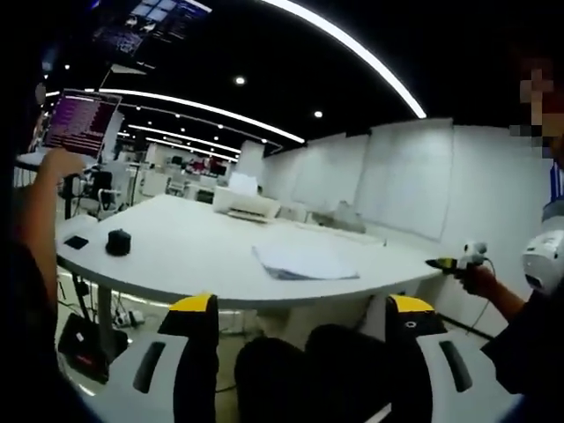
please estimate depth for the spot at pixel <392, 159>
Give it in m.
about 2.725 m
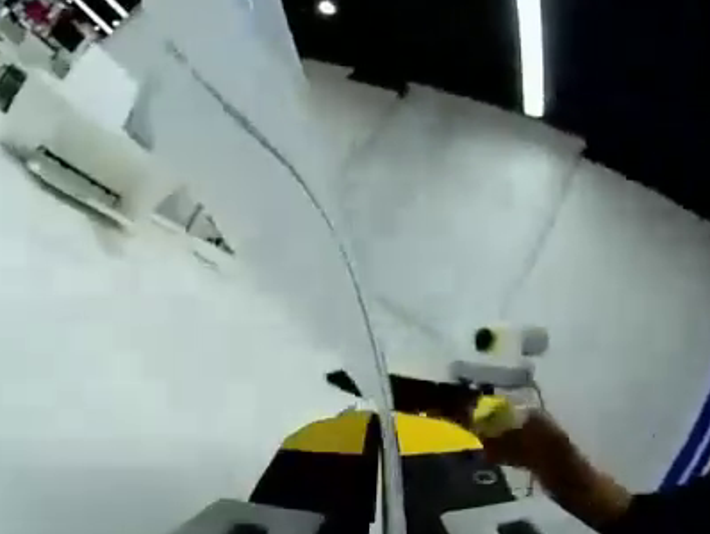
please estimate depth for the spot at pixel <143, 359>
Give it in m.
about 0.323 m
